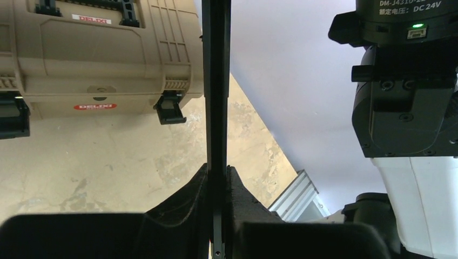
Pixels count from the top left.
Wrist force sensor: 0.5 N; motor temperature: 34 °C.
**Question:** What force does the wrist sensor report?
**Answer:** The wrist force sensor reports 0.5 N.

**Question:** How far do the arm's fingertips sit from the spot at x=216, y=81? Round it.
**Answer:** approximately 7 centimetres

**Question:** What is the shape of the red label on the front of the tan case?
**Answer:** A rounded, elongated rectangle

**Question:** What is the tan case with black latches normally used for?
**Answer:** Storing and carrying tools or equipment

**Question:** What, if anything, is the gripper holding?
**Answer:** Nothing visible

